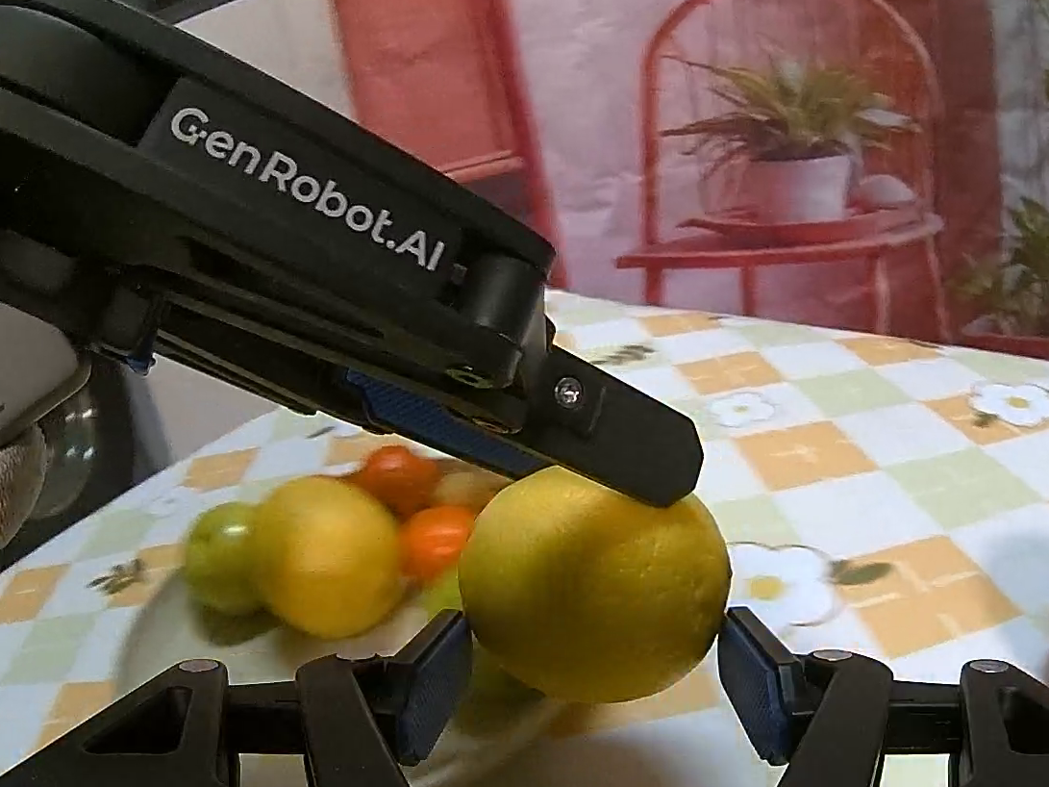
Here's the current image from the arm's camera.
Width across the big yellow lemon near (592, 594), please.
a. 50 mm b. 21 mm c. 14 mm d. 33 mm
a

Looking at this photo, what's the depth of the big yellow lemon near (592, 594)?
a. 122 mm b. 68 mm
a

